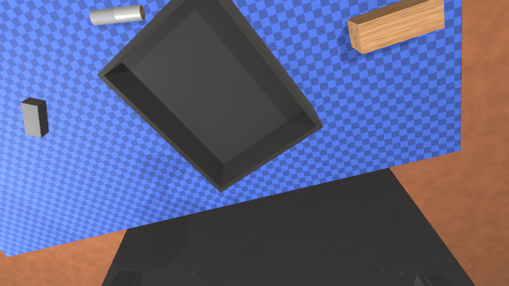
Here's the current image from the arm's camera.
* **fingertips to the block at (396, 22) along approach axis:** 28 cm
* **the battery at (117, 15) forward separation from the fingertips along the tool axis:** 32 cm
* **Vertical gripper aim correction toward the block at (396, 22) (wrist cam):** Up
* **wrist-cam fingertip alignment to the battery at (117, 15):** Left by 16 cm and up by 6 cm
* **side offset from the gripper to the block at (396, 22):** Right by 17 cm
